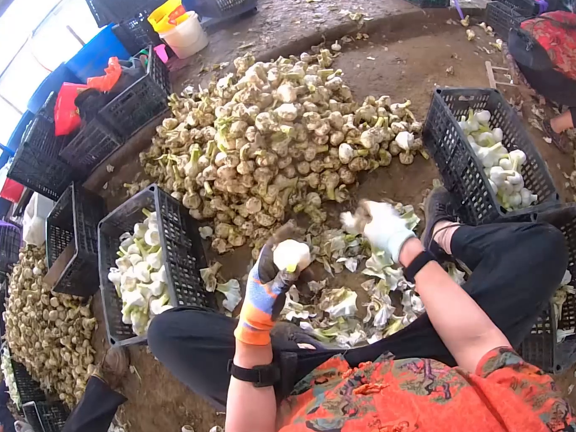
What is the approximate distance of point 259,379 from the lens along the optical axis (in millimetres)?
326

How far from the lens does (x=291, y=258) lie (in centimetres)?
35.3

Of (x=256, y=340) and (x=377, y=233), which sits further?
(x=377, y=233)

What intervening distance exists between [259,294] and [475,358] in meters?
0.320

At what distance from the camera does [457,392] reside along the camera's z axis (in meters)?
0.173

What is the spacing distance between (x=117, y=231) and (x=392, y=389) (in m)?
0.904

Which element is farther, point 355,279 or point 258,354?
point 355,279

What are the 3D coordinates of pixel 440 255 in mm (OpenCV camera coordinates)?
(394, 93, 578)

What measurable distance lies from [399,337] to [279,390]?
0.236 m

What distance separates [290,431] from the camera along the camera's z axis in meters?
0.206

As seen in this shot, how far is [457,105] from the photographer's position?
681 mm

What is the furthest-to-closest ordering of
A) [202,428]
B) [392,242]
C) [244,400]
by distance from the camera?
[202,428] > [392,242] > [244,400]

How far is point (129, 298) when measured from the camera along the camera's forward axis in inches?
23.57

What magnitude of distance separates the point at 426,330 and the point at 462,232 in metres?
0.247

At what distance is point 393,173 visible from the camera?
821 mm

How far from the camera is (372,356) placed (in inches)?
14.81

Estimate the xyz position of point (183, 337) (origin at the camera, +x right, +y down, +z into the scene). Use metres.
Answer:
(-0.183, 0.208, 0.387)

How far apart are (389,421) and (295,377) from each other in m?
0.223

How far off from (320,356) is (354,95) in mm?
918

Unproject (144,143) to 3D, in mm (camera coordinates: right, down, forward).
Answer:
(-663, -352, 1042)

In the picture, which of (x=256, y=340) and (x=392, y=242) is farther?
(x=392, y=242)

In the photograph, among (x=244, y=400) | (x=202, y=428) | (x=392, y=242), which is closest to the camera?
(x=244, y=400)

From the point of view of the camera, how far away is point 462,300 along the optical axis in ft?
1.008
